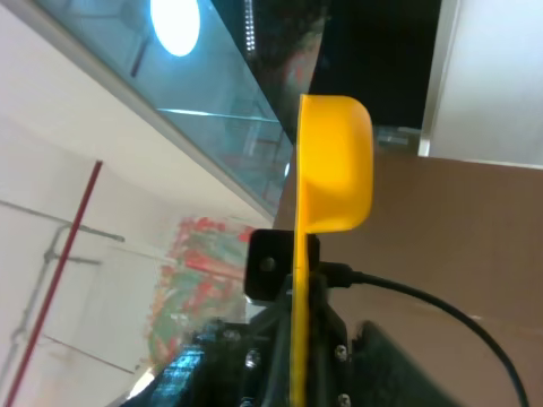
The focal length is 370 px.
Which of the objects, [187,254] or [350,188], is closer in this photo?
[350,188]

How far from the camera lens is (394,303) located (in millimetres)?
889

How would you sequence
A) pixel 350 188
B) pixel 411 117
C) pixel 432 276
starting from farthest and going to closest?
pixel 411 117, pixel 432 276, pixel 350 188

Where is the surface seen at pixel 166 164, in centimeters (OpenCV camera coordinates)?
(-40.1, -15.1, 144.3)

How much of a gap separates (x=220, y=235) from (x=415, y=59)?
146.8cm

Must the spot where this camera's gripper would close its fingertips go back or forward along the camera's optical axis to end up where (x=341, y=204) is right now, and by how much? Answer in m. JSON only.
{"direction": "forward", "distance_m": 0.055}

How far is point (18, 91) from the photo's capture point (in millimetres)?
1098

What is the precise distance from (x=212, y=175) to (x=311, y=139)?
130.8 cm

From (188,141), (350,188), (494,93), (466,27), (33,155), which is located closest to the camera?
(350,188)

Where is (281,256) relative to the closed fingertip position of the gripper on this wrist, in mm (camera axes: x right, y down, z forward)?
(0, -4, 122)

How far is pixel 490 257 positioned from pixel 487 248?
0.02 metres

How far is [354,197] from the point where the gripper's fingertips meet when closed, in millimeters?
72

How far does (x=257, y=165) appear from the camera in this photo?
1.58 metres

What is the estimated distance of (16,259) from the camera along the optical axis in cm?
161.0

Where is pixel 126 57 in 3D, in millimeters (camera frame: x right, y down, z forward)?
(-383, -387, 989)

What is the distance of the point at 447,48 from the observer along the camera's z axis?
1.949 feet

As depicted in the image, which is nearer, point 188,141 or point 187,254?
point 188,141

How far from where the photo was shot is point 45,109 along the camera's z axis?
3.876ft

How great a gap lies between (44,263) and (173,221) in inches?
25.37

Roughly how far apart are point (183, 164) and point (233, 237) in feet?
2.34

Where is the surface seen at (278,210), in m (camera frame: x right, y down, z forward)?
(0.022, 0.021, 1.032)

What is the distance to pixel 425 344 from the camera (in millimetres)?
844

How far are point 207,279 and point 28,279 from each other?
0.80 m

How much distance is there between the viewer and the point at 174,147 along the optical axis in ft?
4.09

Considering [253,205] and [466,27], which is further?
[253,205]

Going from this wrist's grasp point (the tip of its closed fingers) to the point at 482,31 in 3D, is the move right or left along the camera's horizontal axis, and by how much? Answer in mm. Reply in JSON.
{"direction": "right", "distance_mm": 322}

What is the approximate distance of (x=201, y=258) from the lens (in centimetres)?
201.8
